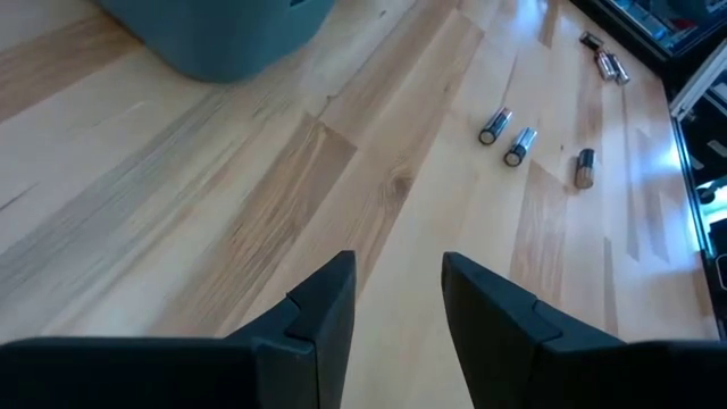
1. Should the camera swing right or left to bring the copper-ended battery at x=586, y=158 toward the centre of the view?
Right
2. If a spotlight crossed the photo starting at the right edge, would it light the silver-and-black battery at x=491, y=132 before or after lighting the centre?
Before
3. Is the copper-ended battery at x=586, y=158 closest to the right or left edge of the photo?
Right
4. To centre the silver-and-black battery at x=491, y=132 in a zoomed-in view, which direction should the view window pan, left or right?
Right
